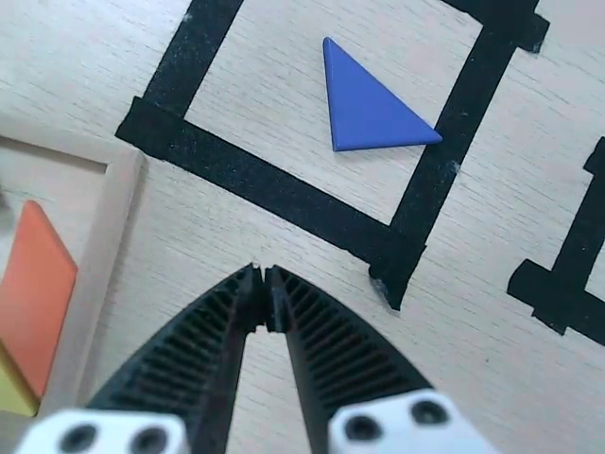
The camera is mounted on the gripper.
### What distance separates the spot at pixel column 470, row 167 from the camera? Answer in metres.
Around 0.195 m.

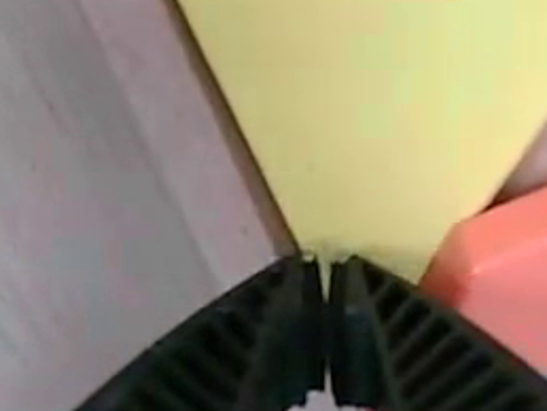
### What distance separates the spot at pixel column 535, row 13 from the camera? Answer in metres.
Around 0.103 m.

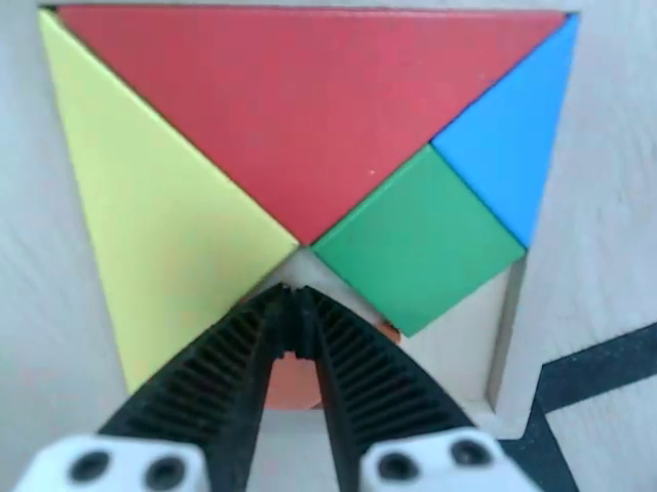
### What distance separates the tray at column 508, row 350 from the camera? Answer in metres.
Around 0.127 m.

